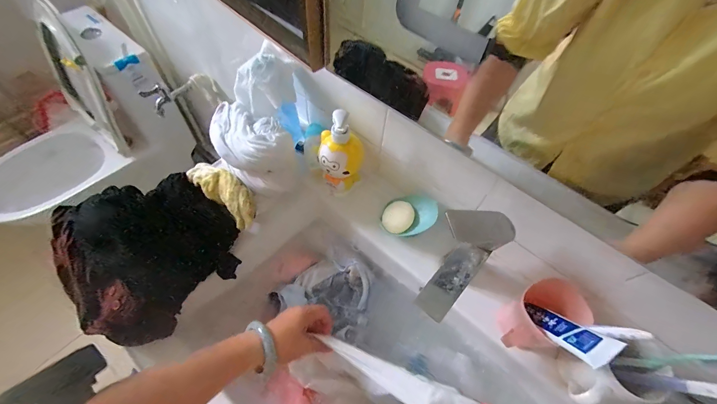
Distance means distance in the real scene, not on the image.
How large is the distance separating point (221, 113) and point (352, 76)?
0.296m

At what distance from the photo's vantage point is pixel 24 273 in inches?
45.73

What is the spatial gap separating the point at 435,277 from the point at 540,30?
0.461 m

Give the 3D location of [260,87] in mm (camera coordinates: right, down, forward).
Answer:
(-163, -190, 522)

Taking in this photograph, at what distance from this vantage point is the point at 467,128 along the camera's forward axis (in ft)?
1.989

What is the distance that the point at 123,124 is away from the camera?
108.4 centimetres

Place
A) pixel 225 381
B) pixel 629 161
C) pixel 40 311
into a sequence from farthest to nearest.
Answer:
pixel 40 311 → pixel 629 161 → pixel 225 381

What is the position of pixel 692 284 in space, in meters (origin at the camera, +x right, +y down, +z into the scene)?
(0.578, 0.142, 0.543)

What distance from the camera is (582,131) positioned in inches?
23.38

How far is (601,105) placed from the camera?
541 mm

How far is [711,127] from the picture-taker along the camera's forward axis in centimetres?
48.3

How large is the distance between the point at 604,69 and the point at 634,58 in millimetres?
38

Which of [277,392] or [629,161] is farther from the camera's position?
[629,161]

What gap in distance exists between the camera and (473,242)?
1.432 feet

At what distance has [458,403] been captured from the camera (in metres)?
0.366

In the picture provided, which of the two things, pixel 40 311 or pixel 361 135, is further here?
pixel 40 311

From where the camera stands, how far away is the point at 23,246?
109.1 cm

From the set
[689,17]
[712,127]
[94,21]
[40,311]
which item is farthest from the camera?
[40,311]

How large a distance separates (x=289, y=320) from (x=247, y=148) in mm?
268

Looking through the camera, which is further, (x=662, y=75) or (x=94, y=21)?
(x=94, y=21)

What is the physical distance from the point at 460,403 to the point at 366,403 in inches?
7.08

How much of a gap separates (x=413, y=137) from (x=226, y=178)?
333 mm

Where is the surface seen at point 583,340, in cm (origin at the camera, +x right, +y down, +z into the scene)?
(26.4, 16.3, 36.8)
